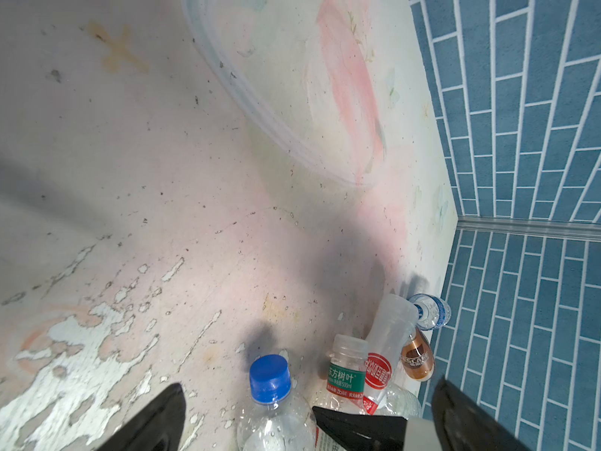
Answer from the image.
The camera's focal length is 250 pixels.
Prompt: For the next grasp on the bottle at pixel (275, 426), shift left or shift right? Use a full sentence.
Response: To center on the bottle at pixel (275, 426), the arm must translate left.

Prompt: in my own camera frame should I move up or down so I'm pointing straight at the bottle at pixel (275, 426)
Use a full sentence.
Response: To face the bottle at pixel (275, 426) head-on, the arm should shift in its camera frame down.

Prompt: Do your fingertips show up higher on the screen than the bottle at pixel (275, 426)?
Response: Yes.

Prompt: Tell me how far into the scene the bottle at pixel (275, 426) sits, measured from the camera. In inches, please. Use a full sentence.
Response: The distance between the lens and the bottle at pixel (275, 426) is 7.7 inches.

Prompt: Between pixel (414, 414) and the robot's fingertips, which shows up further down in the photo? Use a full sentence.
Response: In the photo, pixel (414, 414) appears further down.

